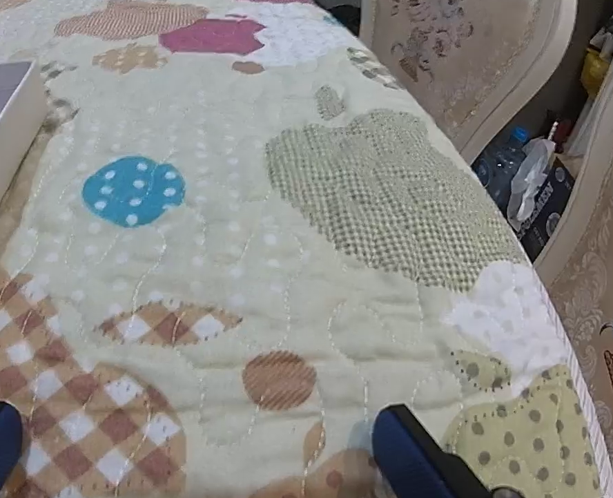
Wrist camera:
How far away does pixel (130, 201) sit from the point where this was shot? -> 6.1 inches.
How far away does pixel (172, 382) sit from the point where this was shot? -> 4.4 inches.
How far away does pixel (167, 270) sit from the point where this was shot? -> 5.3 inches.
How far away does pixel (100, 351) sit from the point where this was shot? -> 4.4 inches.
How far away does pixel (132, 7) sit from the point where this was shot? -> 12.4 inches.
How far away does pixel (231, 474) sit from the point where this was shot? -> 3.9 inches.
